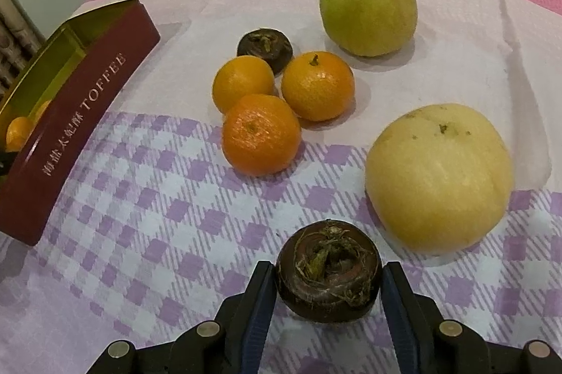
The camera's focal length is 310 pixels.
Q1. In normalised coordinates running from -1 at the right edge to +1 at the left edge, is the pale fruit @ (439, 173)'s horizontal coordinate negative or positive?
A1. Negative.

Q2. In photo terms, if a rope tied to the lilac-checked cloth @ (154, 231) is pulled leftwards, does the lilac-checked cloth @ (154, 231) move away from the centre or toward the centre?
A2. Away from the centre.

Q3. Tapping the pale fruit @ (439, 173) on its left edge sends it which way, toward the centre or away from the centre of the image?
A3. Away from the centre.

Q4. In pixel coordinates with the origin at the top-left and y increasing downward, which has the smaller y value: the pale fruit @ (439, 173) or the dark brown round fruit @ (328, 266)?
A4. The pale fruit.

